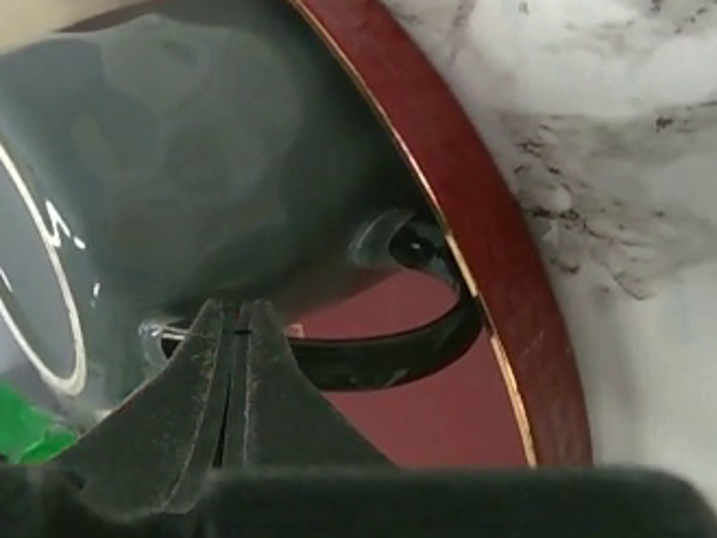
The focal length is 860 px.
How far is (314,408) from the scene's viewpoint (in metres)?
0.10

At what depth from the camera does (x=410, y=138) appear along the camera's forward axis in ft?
0.56

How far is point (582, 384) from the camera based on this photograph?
20.0 centimetres

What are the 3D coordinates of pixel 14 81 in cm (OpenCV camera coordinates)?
(-6.8, -3.7, 16.1)

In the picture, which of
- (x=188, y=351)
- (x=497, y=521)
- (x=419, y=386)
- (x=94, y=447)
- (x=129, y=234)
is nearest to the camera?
(x=497, y=521)

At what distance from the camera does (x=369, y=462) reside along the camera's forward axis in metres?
0.08

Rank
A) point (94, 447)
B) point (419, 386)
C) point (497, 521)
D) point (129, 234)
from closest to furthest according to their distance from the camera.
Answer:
point (497, 521) < point (94, 447) < point (129, 234) < point (419, 386)

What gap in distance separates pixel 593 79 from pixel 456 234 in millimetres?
39

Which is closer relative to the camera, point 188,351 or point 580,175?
point 188,351

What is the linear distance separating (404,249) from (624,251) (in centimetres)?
4.7

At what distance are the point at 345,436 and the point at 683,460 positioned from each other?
0.12m

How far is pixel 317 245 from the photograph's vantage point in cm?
18.2

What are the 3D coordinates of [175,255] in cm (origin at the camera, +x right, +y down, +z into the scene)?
(-3.5, -0.2, 16.1)

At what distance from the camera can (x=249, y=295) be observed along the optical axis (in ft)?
0.57

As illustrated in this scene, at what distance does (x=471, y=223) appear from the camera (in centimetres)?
17.4

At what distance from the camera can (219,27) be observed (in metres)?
0.18

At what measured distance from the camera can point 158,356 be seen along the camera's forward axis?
0.16m

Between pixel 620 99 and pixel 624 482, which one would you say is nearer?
pixel 624 482

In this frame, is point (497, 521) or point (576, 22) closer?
point (497, 521)

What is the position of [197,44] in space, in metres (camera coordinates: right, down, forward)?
(-0.034, -0.047, 0.175)

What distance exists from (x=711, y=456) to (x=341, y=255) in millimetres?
85

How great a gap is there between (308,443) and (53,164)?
0.303 ft

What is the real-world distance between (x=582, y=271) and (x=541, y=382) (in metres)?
0.03
